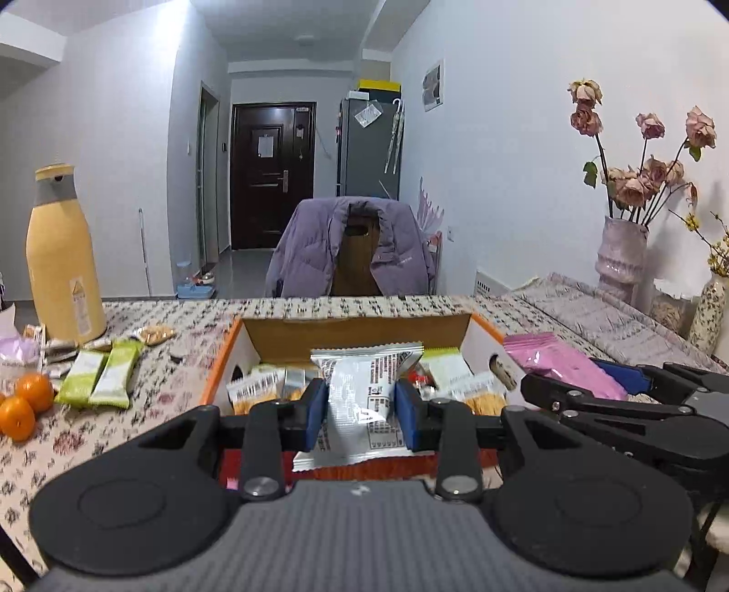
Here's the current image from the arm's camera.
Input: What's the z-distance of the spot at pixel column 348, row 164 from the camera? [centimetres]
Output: 288.7 cm.
